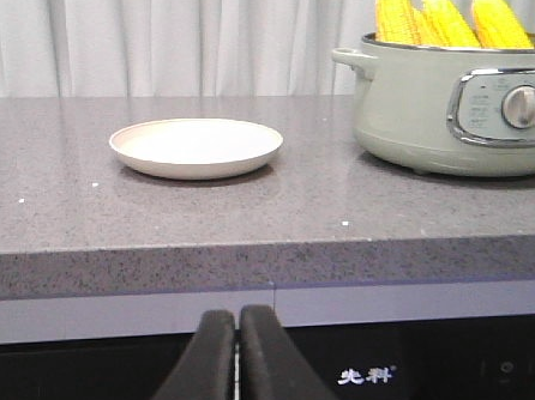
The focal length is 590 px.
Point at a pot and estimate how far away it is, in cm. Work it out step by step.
Position in the image: (438, 109)
Edge pixels: (470, 48), (470, 175)
Apparent size = 175 - 48 = 127 px
Real size ≈ 12.4 cm
Distance from the camera = focal length * real size / apparent size = 590 * 12.4 / 127 = 57.6 cm
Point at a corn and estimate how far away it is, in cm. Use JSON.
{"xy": [500, 29], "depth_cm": 70.1}
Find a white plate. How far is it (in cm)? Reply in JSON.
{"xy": [182, 149], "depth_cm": 71.2}
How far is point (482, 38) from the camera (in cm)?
71.7
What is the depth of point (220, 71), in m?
1.064
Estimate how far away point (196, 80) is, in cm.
107.4
